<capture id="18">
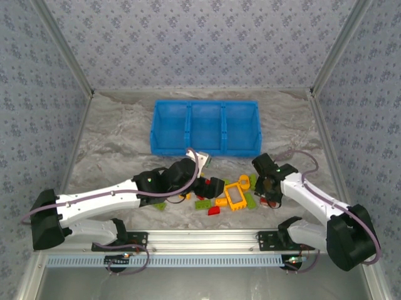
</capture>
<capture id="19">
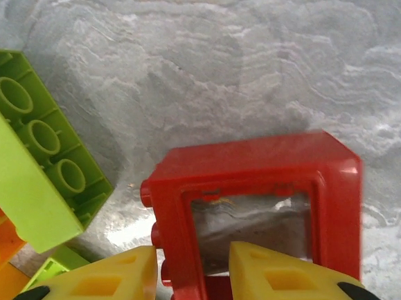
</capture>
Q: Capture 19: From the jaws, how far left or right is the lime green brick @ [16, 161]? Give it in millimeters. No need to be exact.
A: Left by 51 mm.
